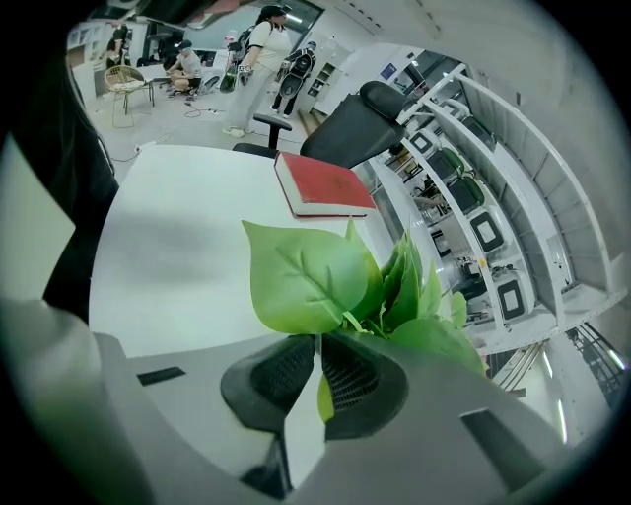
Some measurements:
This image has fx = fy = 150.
Question: Point to any leaves.
Answer: (315, 281)

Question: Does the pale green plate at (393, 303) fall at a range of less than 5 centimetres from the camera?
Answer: not in this picture

